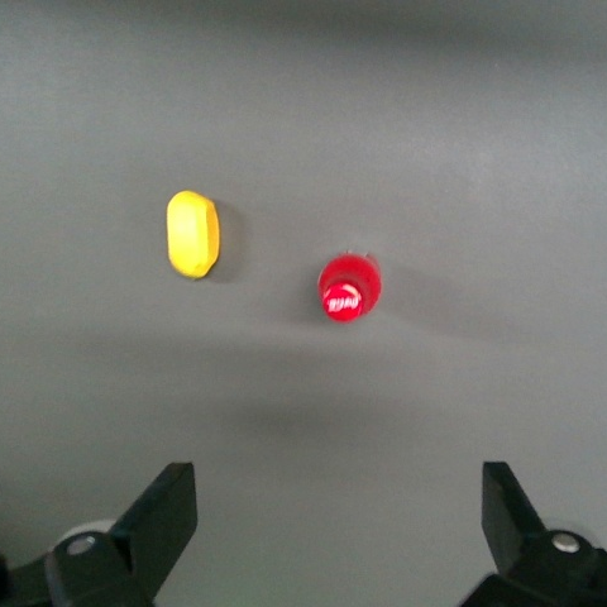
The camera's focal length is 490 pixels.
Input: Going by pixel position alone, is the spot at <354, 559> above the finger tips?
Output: No.
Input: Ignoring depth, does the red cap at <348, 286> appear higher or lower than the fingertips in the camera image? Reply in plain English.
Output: In the camera image, the red cap at <348, 286> appears higher than the fingertips.
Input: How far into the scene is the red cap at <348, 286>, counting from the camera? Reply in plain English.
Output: It's about 321 mm away.
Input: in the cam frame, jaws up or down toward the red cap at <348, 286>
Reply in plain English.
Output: That's a move up.
